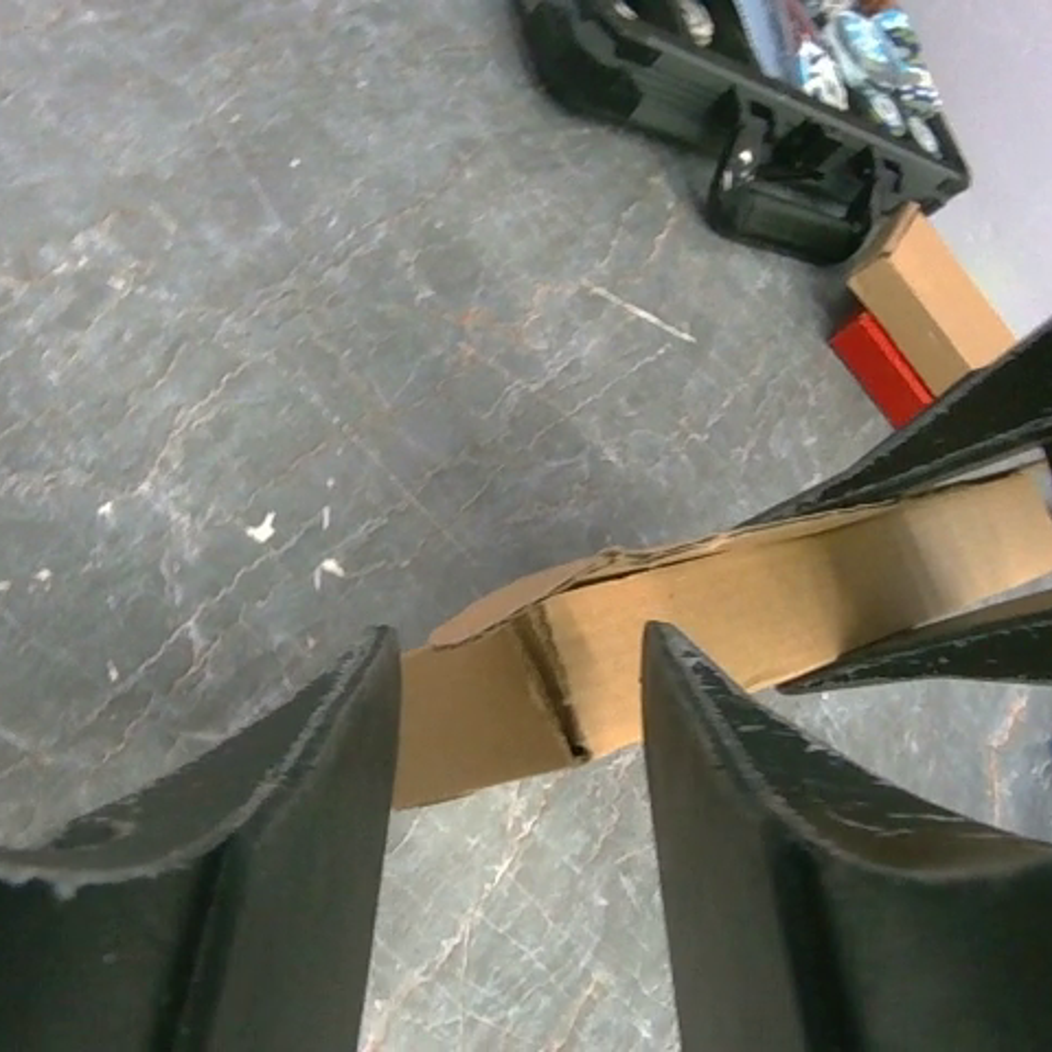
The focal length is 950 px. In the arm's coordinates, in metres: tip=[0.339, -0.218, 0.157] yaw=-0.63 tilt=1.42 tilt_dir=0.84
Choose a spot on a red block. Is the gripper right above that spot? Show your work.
Red block: pixel (873, 360)
Going straight down, the gripper lands at: (230, 818)
Gap right in the image ≈ 0.321 m
Gap up in the image ≈ 0.283 m
Image right, in the arm's axes = (cos(yaw), sin(yaw)) = (cos(-0.63), sin(-0.63)) = (0.808, -0.589)
Image up, in the arm's axes = (-sin(yaw), cos(yaw)) = (0.589, 0.808)
Move = gap right × image right + gap up × image up = 0.321 × (0.808, -0.589) + 0.283 × (0.589, 0.808) = (0.426, 0.040) m
Target = tip + move = (0.339, -0.218) + (0.426, 0.040) = (0.765, -0.178) m
Length of the move = √(0.426² + 0.040²) = 0.428 m
Lined up (within 0.02 m)? 0.428 ≥ 0.02, so no
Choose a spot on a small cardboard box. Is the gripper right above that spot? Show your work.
Small cardboard box: pixel (912, 283)
Going straight down, the gripper lands at: (230, 818)
Gap right in the image ≈ 0.314 m
Gap up in the image ≈ 0.307 m
Image right, in the arm's axes = (cos(yaw), sin(yaw)) = (cos(-0.63), sin(-0.63)) = (0.808, -0.589)
Image up, in the arm's axes = (-sin(yaw), cos(yaw)) = (0.589, 0.808)
Move = gap right × image right + gap up × image up = 0.314 × (0.808, -0.589) + 0.307 × (0.589, 0.808) = (0.435, 0.063) m
Target = tip + move = (0.339, -0.218) + (0.435, 0.063) = (0.774, -0.155) m
Length of the move = √(0.435² + 0.063²) = 0.440 m
Lined up (within 0.02 m)? 0.440 ≥ 0.02, so no
